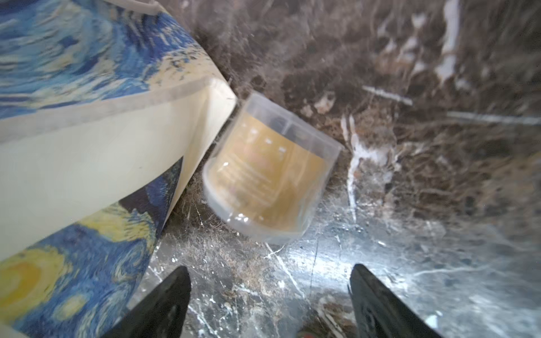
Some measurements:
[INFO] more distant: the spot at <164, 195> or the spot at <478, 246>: The spot at <164, 195>.
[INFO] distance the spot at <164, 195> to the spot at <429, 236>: 21.2cm.
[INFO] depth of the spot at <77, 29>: 14.7cm.
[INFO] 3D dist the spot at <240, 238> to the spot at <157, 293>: 14.6cm.
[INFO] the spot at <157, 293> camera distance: 7.4cm.
